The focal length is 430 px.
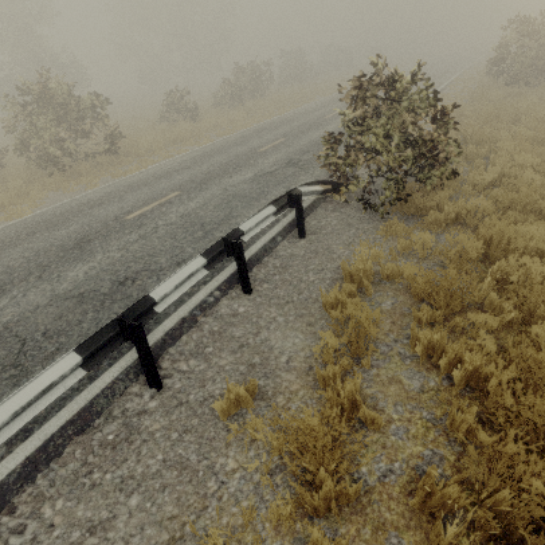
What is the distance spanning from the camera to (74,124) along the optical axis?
15832 millimetres

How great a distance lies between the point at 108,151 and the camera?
684 inches

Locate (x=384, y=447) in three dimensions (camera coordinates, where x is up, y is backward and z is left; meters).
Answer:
(-1.49, -3.82, -0.99)

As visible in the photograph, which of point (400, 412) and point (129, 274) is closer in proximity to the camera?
point (400, 412)

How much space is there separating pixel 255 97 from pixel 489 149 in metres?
21.8

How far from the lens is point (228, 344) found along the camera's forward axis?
18.2 ft

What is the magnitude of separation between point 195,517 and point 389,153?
19.9ft

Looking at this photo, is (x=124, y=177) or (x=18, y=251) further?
(x=124, y=177)

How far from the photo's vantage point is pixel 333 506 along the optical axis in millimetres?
3182

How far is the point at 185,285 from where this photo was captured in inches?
223

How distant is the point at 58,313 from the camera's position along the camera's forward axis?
6503 millimetres

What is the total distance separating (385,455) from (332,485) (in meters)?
0.66

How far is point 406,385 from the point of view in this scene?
4372 mm

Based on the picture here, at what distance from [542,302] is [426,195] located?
378 centimetres

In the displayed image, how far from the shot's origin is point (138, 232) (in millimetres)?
8846

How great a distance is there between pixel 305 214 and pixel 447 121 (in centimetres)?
329

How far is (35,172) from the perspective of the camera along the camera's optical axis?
16.1 metres

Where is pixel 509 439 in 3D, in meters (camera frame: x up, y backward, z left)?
(-1.23, -3.18, -1.77)

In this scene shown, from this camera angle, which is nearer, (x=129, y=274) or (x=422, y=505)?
(x=422, y=505)

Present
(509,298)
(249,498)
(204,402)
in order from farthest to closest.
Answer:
1. (509,298)
2. (204,402)
3. (249,498)

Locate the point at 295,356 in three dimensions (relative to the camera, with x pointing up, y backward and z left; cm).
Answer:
(-94, -509, -30)

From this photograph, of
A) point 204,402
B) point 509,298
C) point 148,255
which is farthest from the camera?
point 148,255

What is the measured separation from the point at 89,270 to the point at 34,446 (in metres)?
3.64
